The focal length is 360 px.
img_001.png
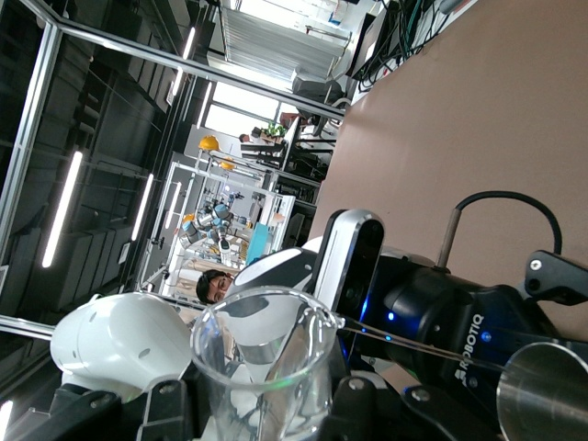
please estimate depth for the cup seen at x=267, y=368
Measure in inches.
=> ~5.9 inches
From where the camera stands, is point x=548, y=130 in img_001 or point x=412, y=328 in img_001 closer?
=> Point x=412, y=328 in img_001
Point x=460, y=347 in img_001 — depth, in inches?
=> ~8.3 inches
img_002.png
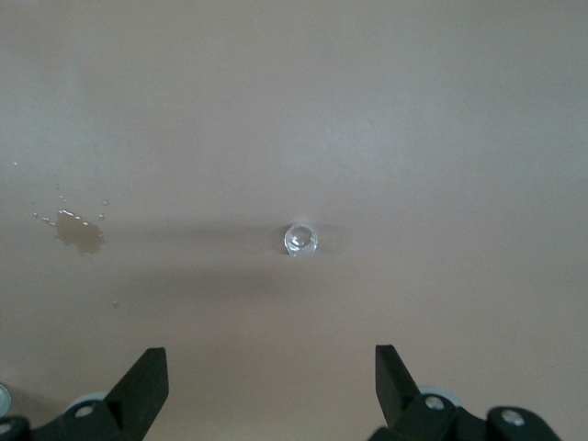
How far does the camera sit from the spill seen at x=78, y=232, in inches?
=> ~23.8 inches
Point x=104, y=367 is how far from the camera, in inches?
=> ~25.0 inches
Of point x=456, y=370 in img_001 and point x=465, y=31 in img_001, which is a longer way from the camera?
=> Point x=465, y=31 in img_001
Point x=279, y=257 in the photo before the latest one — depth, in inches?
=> ~13.6 inches
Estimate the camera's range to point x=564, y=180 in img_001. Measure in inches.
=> ~13.8 inches
